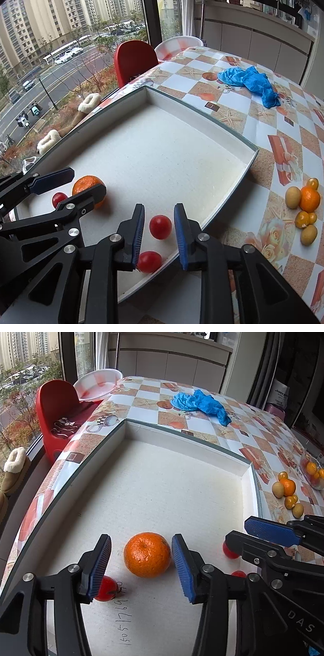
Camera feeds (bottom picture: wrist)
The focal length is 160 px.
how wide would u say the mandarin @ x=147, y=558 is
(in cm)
3.7 centimetres

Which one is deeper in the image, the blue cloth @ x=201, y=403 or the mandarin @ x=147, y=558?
the blue cloth

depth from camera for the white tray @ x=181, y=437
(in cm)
21.6 centimetres

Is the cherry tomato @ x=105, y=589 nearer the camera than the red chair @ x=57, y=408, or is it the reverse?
the cherry tomato

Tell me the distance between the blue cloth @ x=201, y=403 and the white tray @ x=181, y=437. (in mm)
212 millimetres

